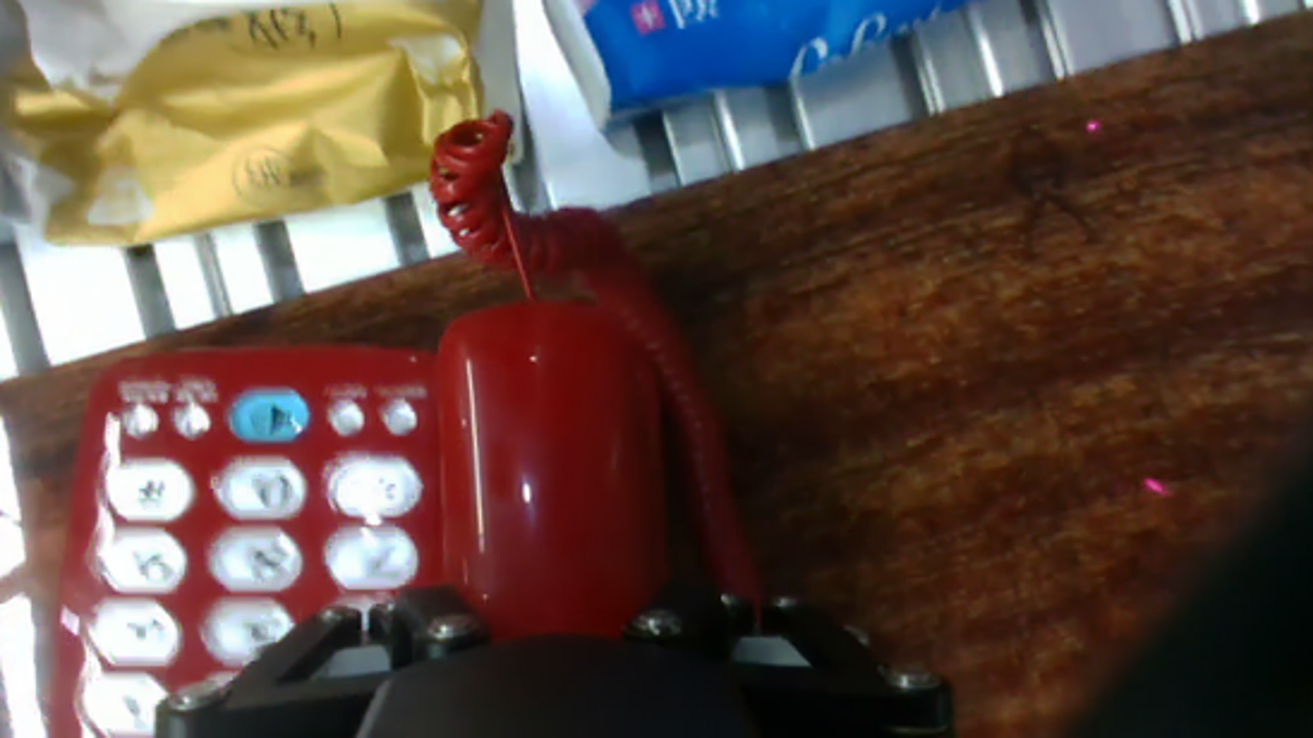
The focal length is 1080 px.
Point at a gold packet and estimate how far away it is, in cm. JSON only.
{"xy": [276, 116], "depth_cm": 29.7}
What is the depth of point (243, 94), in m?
0.30
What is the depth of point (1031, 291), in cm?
32.0
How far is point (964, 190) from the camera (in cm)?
32.2
